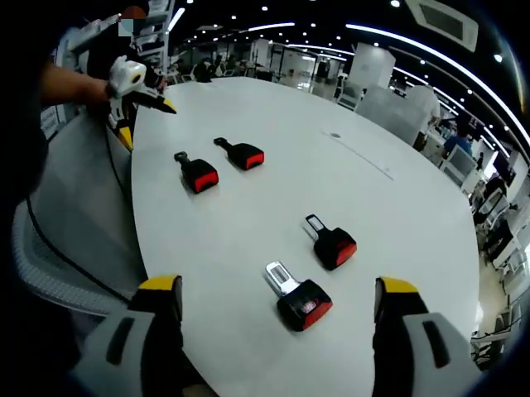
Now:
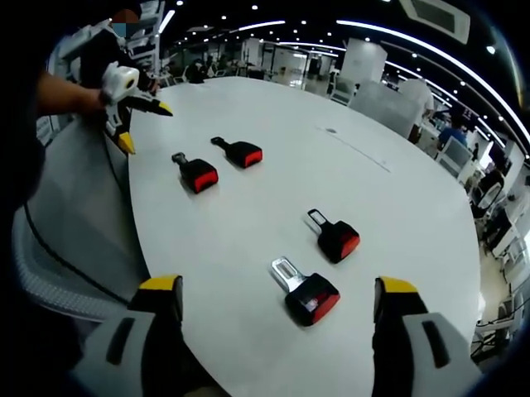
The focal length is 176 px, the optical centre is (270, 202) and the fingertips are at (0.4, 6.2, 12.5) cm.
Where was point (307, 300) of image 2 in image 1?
[298, 305]
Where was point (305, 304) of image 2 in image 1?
[296, 310]
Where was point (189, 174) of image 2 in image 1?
[189, 174]
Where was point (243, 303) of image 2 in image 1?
[237, 305]
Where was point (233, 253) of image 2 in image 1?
[230, 255]
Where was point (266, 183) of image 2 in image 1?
[266, 186]
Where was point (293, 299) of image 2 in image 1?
[285, 304]
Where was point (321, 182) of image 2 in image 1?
[322, 187]
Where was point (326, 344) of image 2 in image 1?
[318, 350]
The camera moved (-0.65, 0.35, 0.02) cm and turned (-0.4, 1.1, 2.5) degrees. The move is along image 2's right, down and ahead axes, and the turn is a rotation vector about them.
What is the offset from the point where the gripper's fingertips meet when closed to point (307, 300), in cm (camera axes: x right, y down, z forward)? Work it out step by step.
In image 1: (298, 305)
Lens distortion: too large to triangulate
Estimated depth ≈ 15.4 cm
Right of the camera ≈ 3.7 cm
Down from the camera ≈ 9.9 cm
From the fingertips = (right, down, depth) - fingertips = (3.7, 9.9, 15.4) - (0.4, 6.2, 12.5) = (3.3, 3.7, 2.9) cm
Between the fingers? no
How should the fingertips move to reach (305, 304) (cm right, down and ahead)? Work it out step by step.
In image 1: (296, 310)
Lens distortion: too large to triangulate
Estimated depth ≈ 15.0 cm
Right of the camera ≈ 3.4 cm
Down from the camera ≈ 10.2 cm
From the fingertips = (right, down, depth) - fingertips = (3.4, 10.2, 15.0) - (0.4, 6.2, 12.5) = (3.0, 4.0, 2.5) cm
Between the fingers? no
